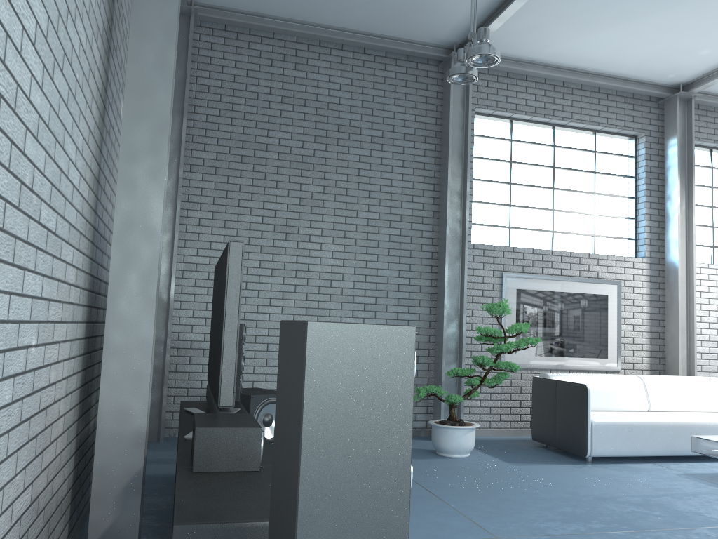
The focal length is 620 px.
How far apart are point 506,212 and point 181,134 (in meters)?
3.57

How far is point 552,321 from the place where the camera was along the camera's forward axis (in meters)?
6.77

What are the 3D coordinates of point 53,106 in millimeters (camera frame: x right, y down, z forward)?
(-929, -496, 1893)

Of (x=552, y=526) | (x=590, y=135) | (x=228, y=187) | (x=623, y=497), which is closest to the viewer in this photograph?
(x=552, y=526)

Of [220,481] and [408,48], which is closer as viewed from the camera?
[220,481]

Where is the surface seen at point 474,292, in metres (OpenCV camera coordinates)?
(1.22, 0.24, 6.56)

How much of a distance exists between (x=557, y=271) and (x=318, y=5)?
3.72 meters

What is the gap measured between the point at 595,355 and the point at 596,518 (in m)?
3.52

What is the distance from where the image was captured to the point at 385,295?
20.7 ft

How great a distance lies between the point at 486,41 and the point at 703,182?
4492mm

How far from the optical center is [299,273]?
19.9 ft

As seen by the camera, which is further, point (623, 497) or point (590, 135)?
point (590, 135)

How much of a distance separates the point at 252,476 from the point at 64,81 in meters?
1.48

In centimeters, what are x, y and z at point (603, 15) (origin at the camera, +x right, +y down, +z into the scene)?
(224, -233, 570)

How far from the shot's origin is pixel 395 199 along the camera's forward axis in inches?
253

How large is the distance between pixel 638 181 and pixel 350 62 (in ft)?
12.1

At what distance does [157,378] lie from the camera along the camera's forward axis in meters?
5.44

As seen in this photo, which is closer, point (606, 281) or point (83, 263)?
point (83, 263)

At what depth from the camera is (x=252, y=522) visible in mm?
1699

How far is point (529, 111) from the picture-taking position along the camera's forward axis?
6.93 meters

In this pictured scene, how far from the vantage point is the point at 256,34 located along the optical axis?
20.2 ft

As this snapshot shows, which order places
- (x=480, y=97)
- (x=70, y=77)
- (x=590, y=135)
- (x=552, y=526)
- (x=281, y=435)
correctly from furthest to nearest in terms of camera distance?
(x=590, y=135), (x=480, y=97), (x=552, y=526), (x=70, y=77), (x=281, y=435)

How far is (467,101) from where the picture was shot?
254 inches
